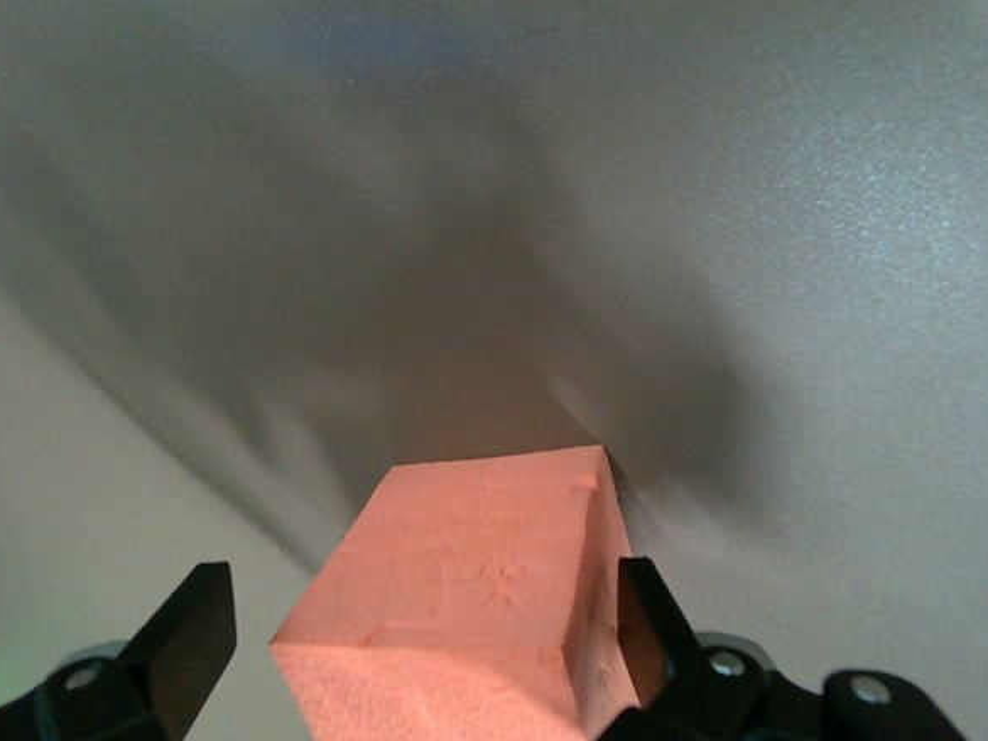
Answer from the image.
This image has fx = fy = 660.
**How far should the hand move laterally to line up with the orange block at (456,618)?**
The side offset from the fingertips to the orange block at (456,618) works out to 0.8 cm right.

